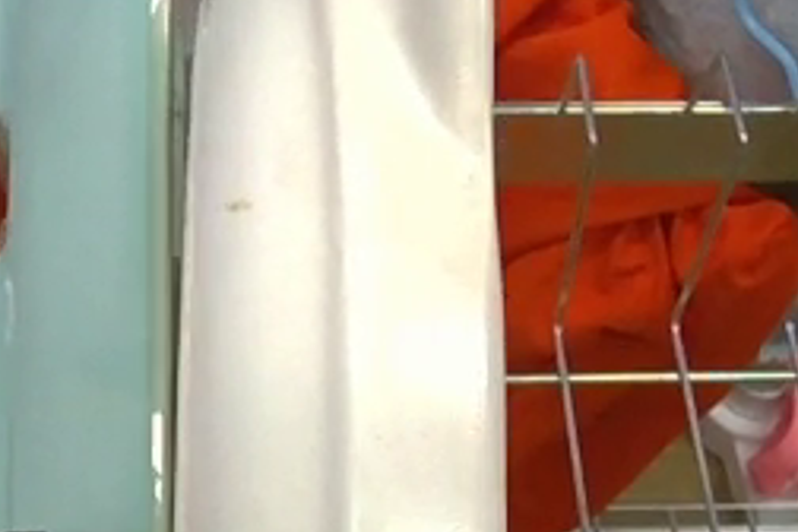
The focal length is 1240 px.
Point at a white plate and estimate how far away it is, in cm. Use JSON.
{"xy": [337, 460], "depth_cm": 10.2}
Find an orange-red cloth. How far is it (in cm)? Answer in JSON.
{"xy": [565, 14], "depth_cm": 37.5}
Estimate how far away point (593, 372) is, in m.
0.394
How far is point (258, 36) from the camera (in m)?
0.117
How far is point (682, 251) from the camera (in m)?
0.358
